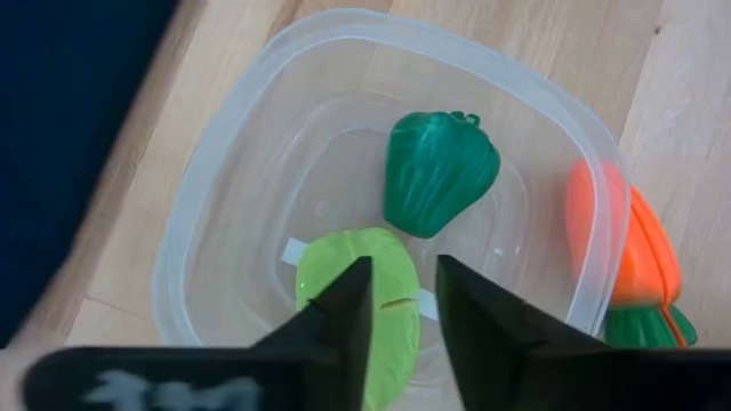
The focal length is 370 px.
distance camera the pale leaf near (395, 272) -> 148mm.
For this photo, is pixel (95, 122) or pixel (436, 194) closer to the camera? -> Pixel (436, 194).
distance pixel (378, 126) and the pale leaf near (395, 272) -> 85mm.
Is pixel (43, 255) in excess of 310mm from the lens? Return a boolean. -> False
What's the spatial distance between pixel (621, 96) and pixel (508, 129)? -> 68mm.
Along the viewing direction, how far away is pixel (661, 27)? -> 208mm.
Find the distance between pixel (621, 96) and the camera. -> 203mm.
